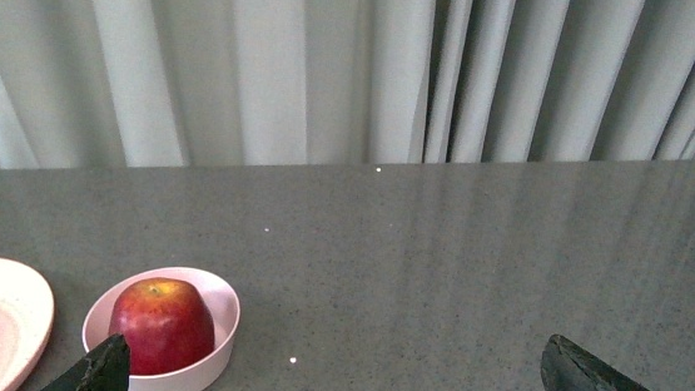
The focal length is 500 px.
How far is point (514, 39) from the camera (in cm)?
62.2
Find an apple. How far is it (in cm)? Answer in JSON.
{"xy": [162, 315], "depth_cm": 34.9}
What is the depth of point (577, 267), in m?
0.515
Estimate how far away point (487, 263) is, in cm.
52.3
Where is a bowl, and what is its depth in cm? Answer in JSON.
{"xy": [173, 386], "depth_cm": 35.4}
